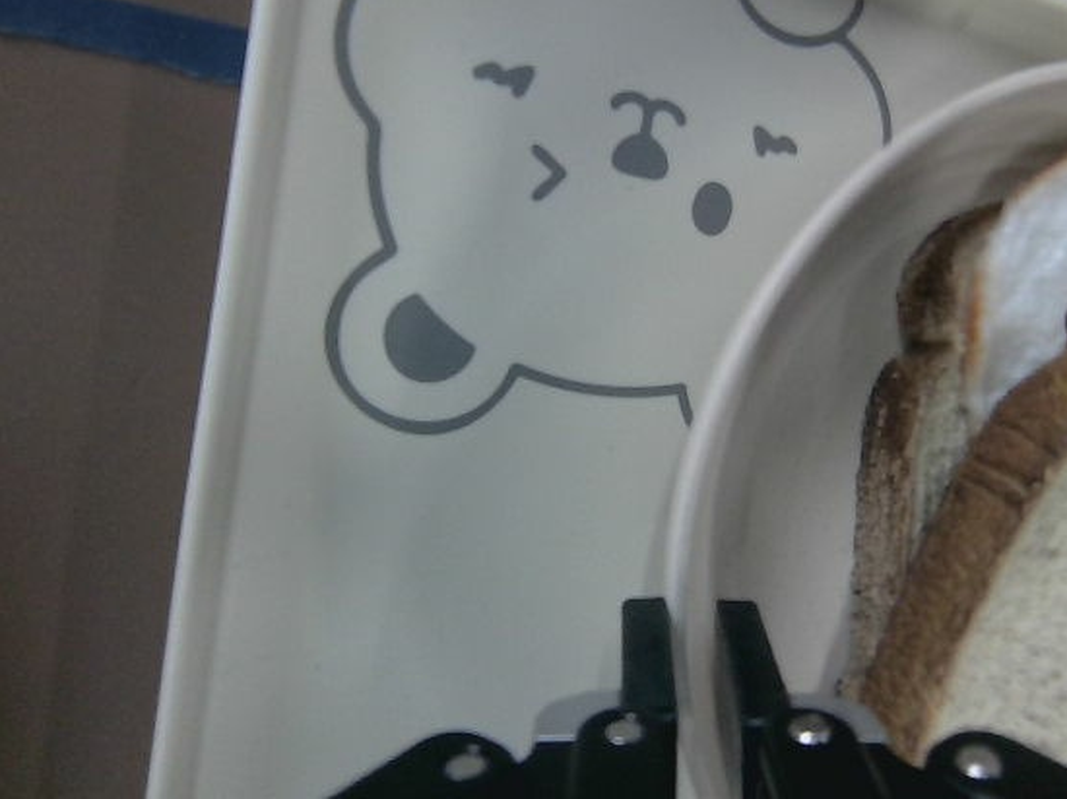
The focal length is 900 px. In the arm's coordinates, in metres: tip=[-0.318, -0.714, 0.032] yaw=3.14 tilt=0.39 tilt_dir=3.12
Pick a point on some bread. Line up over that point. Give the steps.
Bread: pixel (1064, 619)
Where the gripper would land: (625, 596)
Offset right in the picture ≈ 0.074 m
Offset up in the picture ≈ -0.002 m
Picture right, in the arm's axes = (cos(yaw), sin(yaw)) = (cos(3.14), sin(3.14)) = (-1.000, 0.002)
Picture up, in the arm's axes = (-sin(yaw), cos(yaw)) = (-0.002, -1.000)
Move = offset right · picture right + offset up · picture up = 0.074 · (-1.000, 0.002) + (-0.002) · (-0.002, -1.000) = (-0.074, 0.002) m
New position = tip + move = (-0.318, -0.714) + (-0.074, 0.002) = (-0.392, -0.712) m
Length of the move = √((-0.074)² + 0.002²) = 0.074 m
Lined up before the move (within 0.02 m)? 0.074 ≥ 0.02, so no
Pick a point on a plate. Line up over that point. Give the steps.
Plate: pixel (761, 532)
Where the gripper would land: (625, 596)
Offset right in the picture ≈ 0.025 m
Offset up in the picture ≈ 0.013 m
Picture right, in the arm's axes = (cos(yaw), sin(yaw)) = (cos(3.14), sin(3.14)) = (-1.000, 0.002)
Picture up, in the arm's axes = (-sin(yaw), cos(yaw)) = (-0.002, -1.000)
Move = offset right · picture right + offset up · picture up = 0.025 · (-1.000, 0.002) + 0.013 · (-0.002, -1.000) = (-0.025, -0.013) m
New position = tip + move = (-0.318, -0.714) + (-0.025, -0.013) = (-0.343, -0.727) m
Length of the move = √((-0.025)² + (-0.013)²) = 0.028 m
Lined up before the move (within 0.02 m)? 0.028 ≥ 0.02, so no
